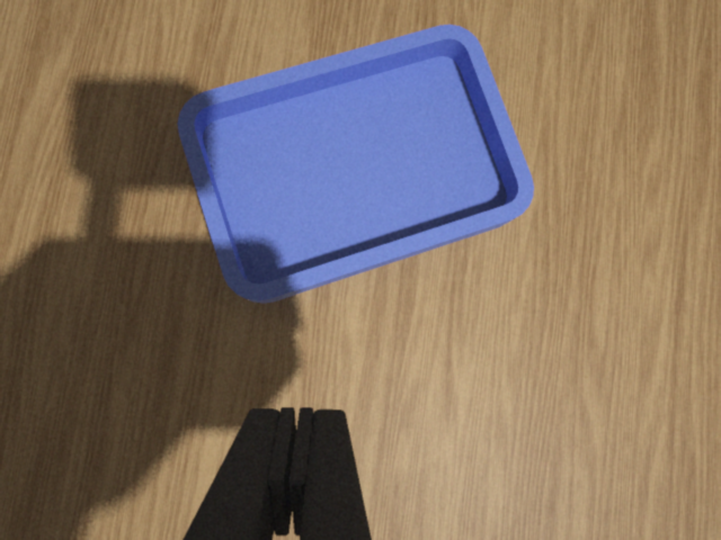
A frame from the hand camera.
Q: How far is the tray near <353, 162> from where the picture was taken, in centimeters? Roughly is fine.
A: Roughly 24 centimeters from the viewpoint.
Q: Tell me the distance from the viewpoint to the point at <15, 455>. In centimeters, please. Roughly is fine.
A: I'd say 21 centimeters.
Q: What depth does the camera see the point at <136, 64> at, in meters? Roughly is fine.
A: I'd say 0.24 meters.
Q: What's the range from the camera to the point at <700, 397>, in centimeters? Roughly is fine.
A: Looks like 24 centimeters.
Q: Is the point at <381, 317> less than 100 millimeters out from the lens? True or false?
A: False.
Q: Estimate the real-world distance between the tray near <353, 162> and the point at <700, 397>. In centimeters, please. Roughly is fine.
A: Best guess: 20 centimeters.
